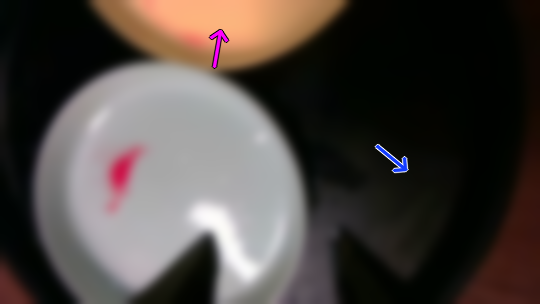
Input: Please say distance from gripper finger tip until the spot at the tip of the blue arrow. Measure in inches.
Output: From the end effector fingertips to the spot at the tip of the blue arrow it is 4.5 inches.
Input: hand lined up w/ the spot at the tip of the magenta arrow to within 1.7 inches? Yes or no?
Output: No.
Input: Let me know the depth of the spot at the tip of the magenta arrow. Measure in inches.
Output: The spot at the tip of the magenta arrow has a depth from the camera of 6.6 inches.
